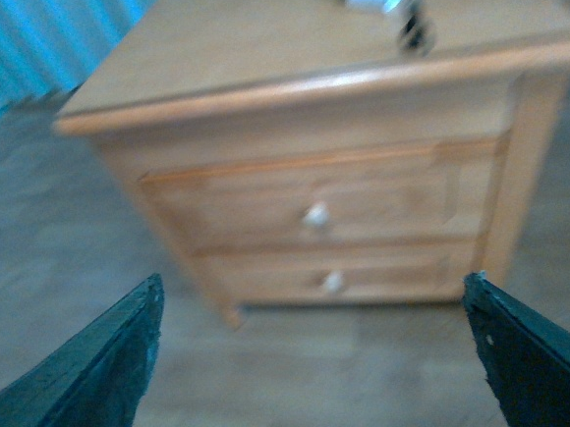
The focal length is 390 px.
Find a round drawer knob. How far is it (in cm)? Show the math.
Position in the image: (316, 216)
Edges: (304, 215), (329, 215)
Size in pixels = 329 - 304 = 25 px
True size ≈ 3.0 cm
Distance = focal length * true size / size in pixels = 390 * 3.0 / 25 = 46.8 cm
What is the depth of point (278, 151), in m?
0.398
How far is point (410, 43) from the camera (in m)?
0.316
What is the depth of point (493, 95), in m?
0.327
